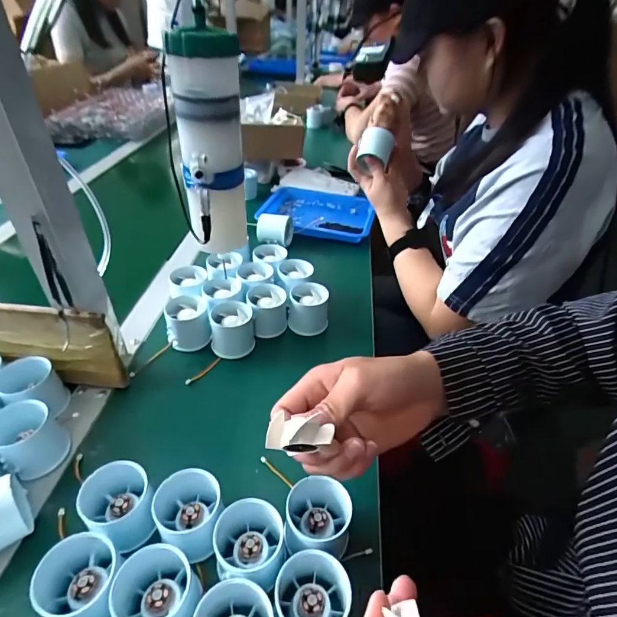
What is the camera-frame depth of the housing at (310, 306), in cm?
54.0
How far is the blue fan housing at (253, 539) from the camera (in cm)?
31.5
